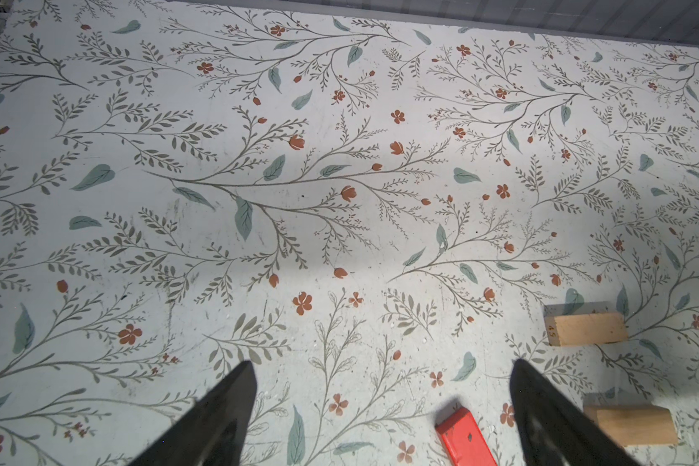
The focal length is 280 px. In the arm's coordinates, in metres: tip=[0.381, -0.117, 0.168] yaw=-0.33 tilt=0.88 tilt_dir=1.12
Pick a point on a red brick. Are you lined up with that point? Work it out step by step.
Red brick: pixel (464, 438)
Where the gripper would land if it went straight down: (352, 358)
Gap right in the image ≈ 0.088 m
Gap up in the image ≈ -0.053 m
Image right, in the arm's axes = (cos(yaw), sin(yaw)) = (cos(-0.33), sin(-0.33)) = (0.946, -0.324)
Image up, in the arm's axes = (-sin(yaw), cos(yaw)) = (0.324, 0.946)
Move = gap right * image right + gap up * image up = 0.088 * (0.946, -0.324) + (-0.053) * (0.324, 0.946) = (0.066, -0.079) m
New position = tip + move = (0.381, -0.117) + (0.066, -0.079) = (0.447, -0.196) m
Length of the move = sqrt(0.066^2 + (-0.079)^2) = 0.103 m
Lined up (within 0.02 m)? 0.103 >= 0.02, so no
